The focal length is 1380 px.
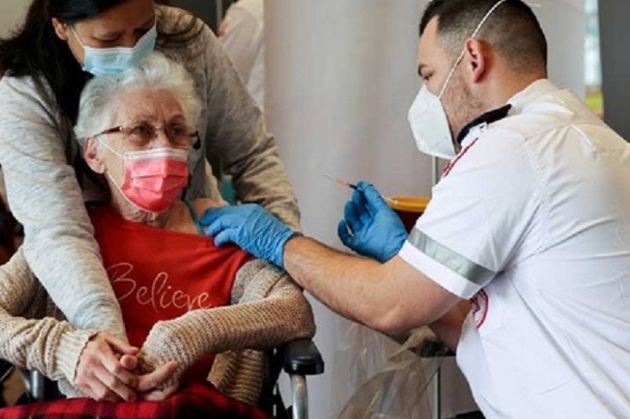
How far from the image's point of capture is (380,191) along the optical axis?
3349mm

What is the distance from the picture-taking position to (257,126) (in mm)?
2670

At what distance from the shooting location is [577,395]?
6.41 ft

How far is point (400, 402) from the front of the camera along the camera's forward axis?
3.09 m

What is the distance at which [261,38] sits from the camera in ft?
15.1

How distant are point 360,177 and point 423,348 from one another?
2.65ft

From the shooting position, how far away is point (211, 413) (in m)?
2.18

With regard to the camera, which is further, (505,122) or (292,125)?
(292,125)

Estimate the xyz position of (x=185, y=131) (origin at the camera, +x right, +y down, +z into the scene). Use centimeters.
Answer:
(-23, -14, 245)

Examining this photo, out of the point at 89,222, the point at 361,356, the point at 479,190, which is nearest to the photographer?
the point at 479,190

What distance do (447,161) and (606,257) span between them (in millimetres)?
1355

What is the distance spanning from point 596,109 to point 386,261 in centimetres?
165

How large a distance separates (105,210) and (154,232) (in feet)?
0.36

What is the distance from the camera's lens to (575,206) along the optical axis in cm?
197

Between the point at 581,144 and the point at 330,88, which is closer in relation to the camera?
the point at 581,144

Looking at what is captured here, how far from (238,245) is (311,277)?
0.19 metres

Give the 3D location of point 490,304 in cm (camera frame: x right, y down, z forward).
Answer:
(26, 14, 207)

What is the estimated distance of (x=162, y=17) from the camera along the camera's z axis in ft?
8.32

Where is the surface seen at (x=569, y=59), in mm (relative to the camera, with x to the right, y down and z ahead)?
(635, -375, 3443)

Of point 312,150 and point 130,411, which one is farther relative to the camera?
point 312,150

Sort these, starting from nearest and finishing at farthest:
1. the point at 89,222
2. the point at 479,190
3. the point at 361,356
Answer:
the point at 479,190
the point at 89,222
the point at 361,356

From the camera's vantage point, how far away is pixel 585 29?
3.51 m

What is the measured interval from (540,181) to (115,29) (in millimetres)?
783
